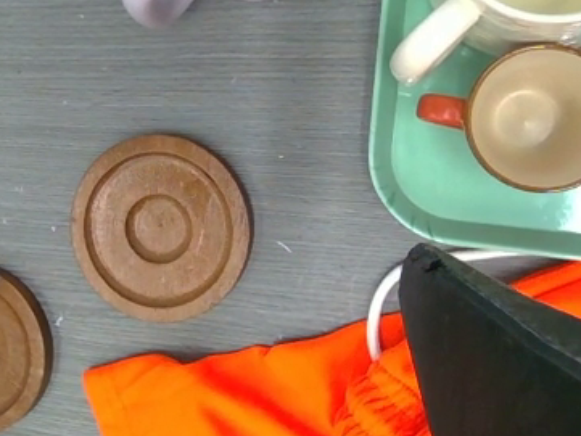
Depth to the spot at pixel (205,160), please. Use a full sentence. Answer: Seen from the camera, the spot at pixel (205,160) lies at a depth of 15.3 in.
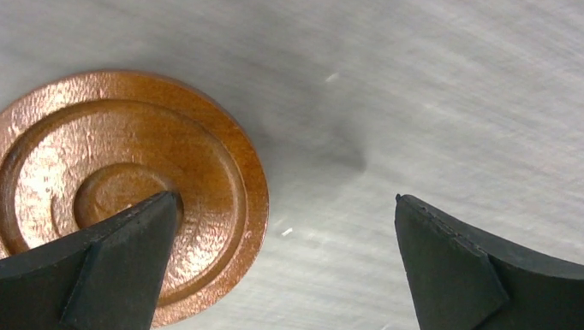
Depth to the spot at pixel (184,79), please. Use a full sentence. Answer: Seen from the camera, the spot at pixel (184,79) lies at a depth of 5.5 in.
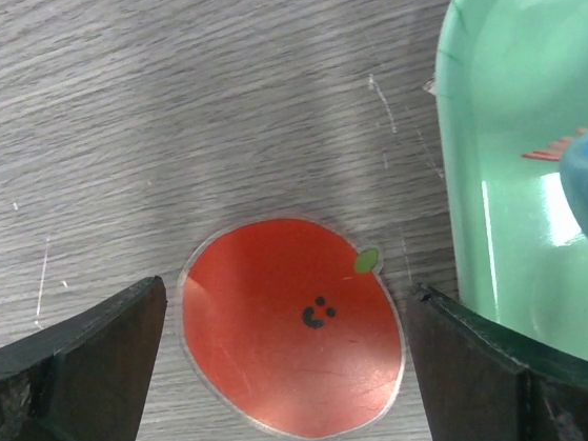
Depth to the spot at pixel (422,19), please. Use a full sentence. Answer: Seen from the camera, the spot at pixel (422,19) lies at a depth of 5.2 in.
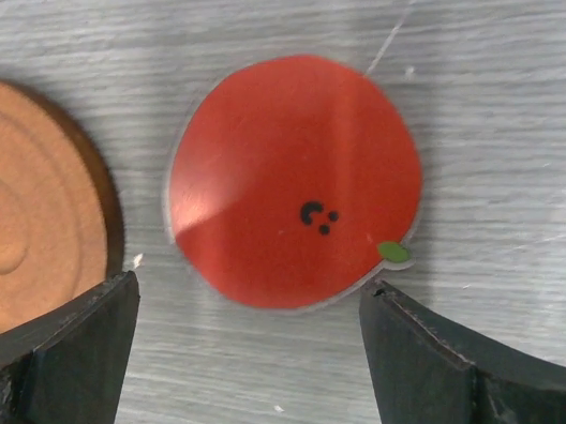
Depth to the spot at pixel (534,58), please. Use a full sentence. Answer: Seen from the camera, the spot at pixel (534,58) lies at a depth of 5.0 in.
